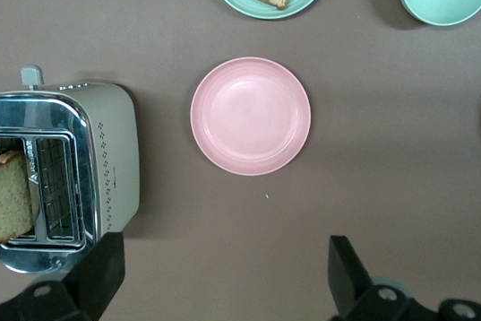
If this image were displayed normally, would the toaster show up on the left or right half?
left
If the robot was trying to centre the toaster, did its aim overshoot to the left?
no
